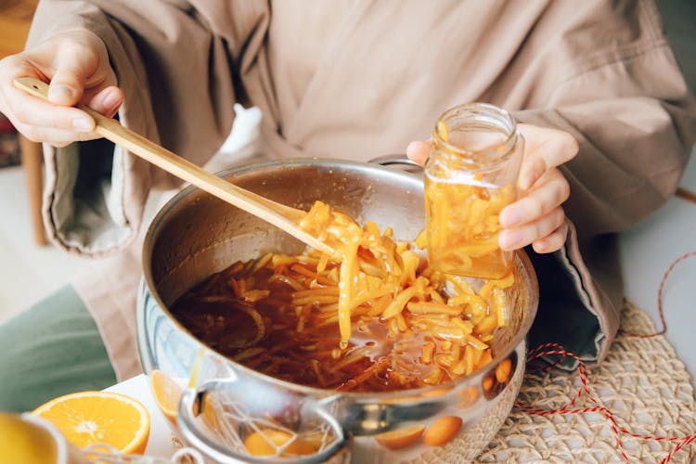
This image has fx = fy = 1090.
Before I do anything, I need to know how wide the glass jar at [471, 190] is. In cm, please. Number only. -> 5.8
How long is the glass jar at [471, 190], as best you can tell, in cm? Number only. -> 10.8
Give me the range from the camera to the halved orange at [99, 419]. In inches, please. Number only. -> 26.0
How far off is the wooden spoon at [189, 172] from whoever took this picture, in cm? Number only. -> 70.5
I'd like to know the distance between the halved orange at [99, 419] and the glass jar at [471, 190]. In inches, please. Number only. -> 10.5
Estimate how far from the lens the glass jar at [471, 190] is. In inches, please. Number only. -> 26.7
